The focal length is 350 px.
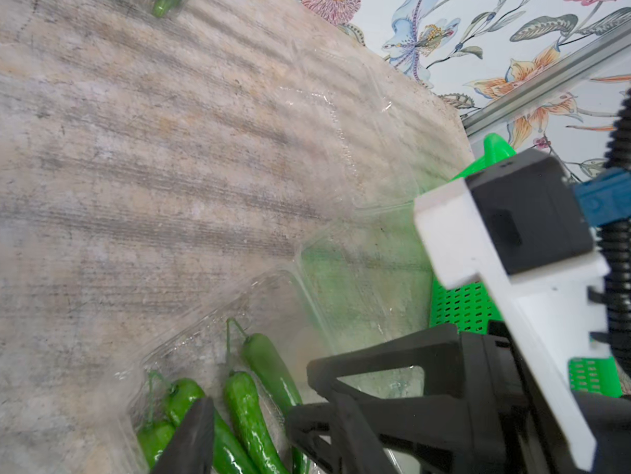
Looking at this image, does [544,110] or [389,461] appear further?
[544,110]

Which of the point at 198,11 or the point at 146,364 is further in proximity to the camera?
the point at 198,11

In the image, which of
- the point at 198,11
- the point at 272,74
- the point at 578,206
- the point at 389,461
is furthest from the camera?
the point at 272,74

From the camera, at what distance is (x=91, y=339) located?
182 millimetres

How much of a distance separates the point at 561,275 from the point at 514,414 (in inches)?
2.21

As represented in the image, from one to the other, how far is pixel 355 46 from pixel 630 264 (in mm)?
501

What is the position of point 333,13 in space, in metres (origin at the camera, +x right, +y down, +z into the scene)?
(0.023, -0.299, 0.493)

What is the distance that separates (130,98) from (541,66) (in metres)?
0.747

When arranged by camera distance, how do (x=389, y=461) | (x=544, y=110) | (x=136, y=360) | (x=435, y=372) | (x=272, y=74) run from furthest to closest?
(x=544, y=110), (x=272, y=74), (x=136, y=360), (x=435, y=372), (x=389, y=461)

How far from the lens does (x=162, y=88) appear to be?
26.6cm

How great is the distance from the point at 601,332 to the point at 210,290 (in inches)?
7.96

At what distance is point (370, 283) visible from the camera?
36.9 cm

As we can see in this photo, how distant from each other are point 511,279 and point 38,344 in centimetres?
20.9

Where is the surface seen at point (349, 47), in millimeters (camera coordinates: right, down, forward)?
(48, -268, 524)

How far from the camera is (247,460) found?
19.2cm

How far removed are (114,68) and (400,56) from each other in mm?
490

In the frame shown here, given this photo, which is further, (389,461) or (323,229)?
(323,229)

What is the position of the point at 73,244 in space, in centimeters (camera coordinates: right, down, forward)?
(-14.1, 0.4, 18.9)

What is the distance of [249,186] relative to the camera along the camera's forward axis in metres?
0.297

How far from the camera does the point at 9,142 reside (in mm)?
180

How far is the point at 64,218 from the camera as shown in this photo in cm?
18.9

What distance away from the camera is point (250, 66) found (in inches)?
13.77

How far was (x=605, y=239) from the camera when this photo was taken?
0.420 feet
